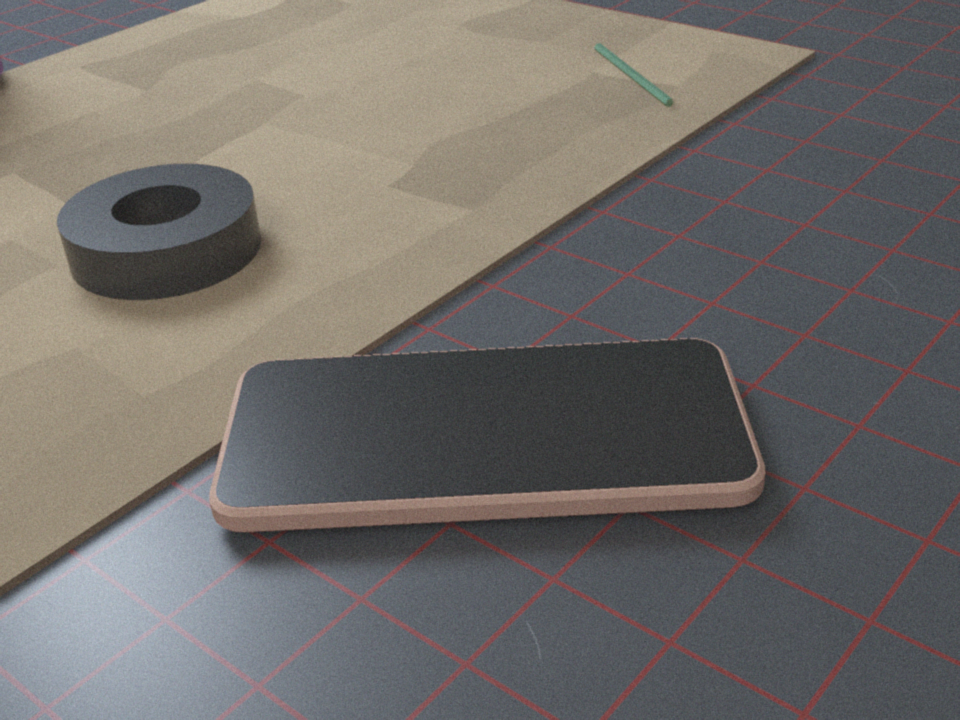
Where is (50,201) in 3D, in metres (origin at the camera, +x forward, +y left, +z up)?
(0.469, 0.173, 0.064)

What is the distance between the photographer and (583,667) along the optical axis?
26.4cm

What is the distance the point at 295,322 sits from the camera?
0.385 m

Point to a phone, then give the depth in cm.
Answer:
[485,436], 31.7 cm

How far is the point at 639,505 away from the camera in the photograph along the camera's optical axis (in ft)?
0.978

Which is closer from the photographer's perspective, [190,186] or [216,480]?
[216,480]

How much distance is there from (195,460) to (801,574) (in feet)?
0.547

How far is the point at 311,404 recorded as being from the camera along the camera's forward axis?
333 mm

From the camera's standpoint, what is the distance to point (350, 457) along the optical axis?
1.025ft

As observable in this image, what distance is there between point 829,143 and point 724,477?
23.9 cm

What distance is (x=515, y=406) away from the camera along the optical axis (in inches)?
12.90

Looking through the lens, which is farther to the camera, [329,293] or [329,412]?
[329,293]

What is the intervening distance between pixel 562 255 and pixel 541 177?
0.193ft

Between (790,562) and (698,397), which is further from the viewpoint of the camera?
(698,397)

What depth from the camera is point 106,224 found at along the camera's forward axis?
0.408 meters

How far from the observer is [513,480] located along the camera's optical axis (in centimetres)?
30.1

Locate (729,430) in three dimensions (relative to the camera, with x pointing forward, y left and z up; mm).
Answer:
(314, -67, -19)

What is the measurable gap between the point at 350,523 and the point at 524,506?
45 mm
